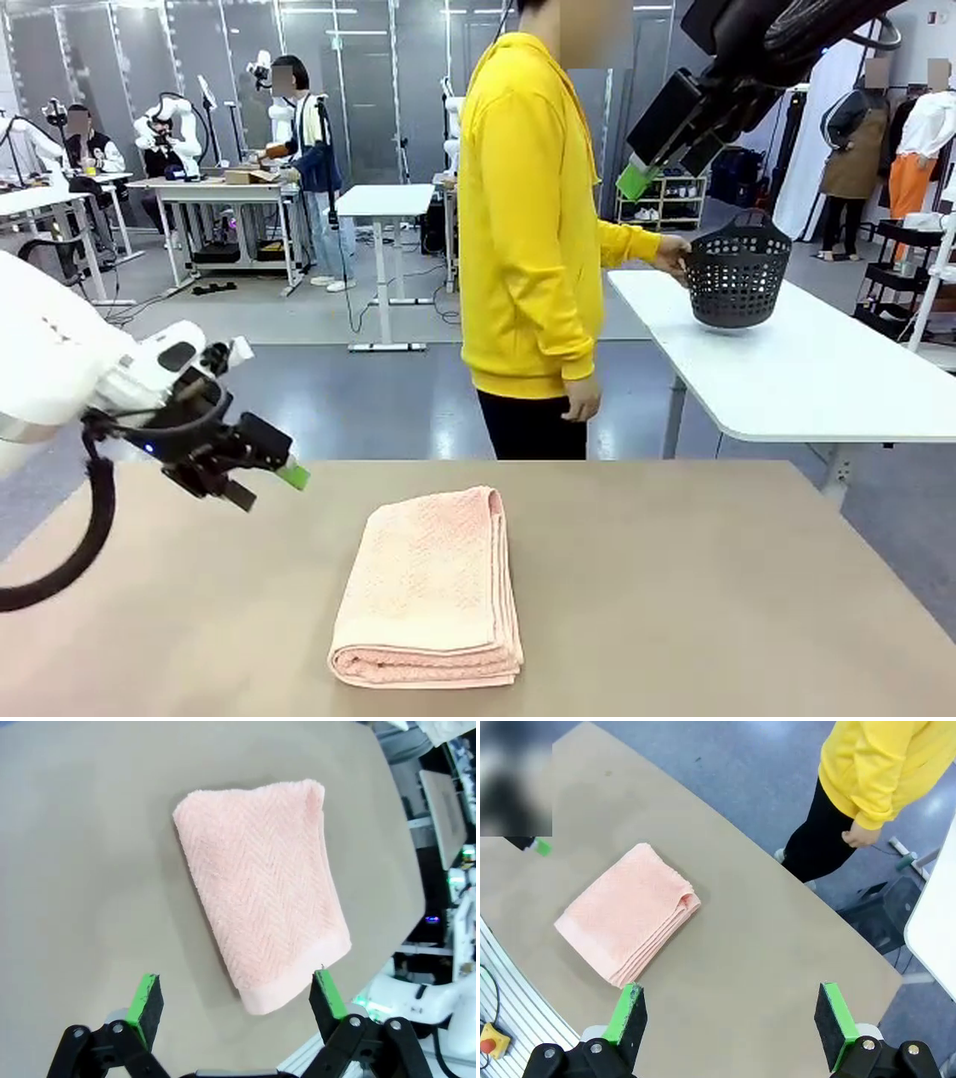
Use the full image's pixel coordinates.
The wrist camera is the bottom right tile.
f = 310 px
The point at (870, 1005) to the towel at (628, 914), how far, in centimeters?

59.5

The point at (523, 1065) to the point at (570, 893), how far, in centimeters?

52.3

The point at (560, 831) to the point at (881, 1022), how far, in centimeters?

183.5

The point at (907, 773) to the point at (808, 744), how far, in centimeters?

167.5

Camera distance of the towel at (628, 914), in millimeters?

609

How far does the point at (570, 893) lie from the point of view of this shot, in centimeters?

65.6

